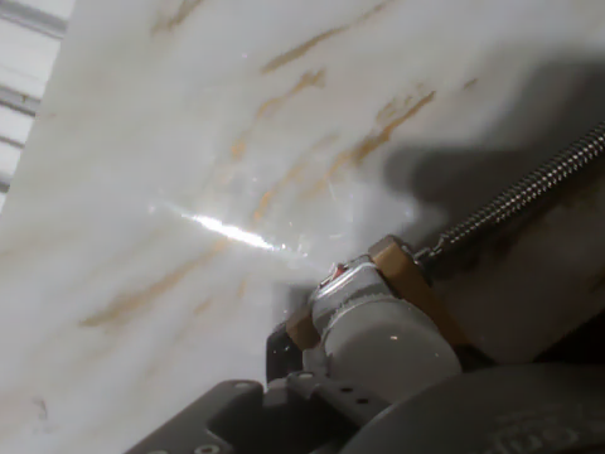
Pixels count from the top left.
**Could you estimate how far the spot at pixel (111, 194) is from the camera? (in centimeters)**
About 30.9 cm

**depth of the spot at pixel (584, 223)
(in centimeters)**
About 30.8 cm

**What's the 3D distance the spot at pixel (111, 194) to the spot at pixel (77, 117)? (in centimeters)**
About 4.5 cm

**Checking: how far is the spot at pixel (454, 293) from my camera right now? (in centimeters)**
About 31.0 cm

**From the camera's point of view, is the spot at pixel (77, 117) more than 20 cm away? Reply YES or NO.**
YES

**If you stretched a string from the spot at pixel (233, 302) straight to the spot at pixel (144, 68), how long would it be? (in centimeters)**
About 13.5 cm

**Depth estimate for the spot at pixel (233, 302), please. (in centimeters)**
About 31.1 cm

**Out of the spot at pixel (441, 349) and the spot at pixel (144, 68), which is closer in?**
The spot at pixel (441, 349)

